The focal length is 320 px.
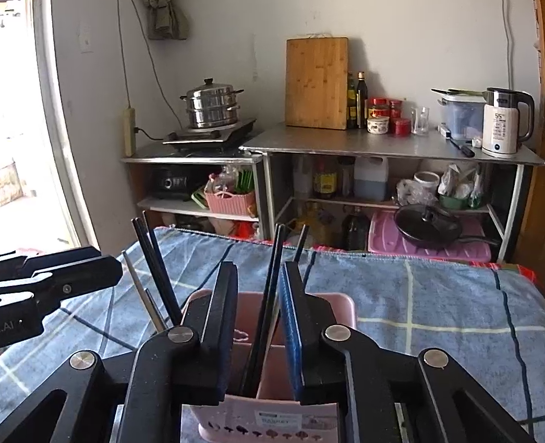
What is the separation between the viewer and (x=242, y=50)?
1473 mm

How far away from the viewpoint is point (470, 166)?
1.217 m

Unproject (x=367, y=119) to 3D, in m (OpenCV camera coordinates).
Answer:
(0.429, -0.446, 1.334)

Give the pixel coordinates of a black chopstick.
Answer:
(271, 296)

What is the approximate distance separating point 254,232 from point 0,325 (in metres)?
1.498

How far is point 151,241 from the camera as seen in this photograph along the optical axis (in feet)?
0.753

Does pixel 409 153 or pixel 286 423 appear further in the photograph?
pixel 409 153

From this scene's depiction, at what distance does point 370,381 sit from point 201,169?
58.91 inches

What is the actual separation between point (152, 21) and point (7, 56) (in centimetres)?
208.1

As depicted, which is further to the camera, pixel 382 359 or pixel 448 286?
pixel 448 286

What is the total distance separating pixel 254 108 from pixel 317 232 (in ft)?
2.325

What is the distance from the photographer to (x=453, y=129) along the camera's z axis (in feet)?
3.767

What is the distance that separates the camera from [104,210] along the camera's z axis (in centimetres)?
136.9

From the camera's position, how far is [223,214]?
137.8 cm

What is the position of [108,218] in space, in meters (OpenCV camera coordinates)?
(-0.786, -0.003, 1.408)

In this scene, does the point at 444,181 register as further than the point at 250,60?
No

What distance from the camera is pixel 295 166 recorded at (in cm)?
150.9

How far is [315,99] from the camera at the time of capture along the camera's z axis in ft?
4.629
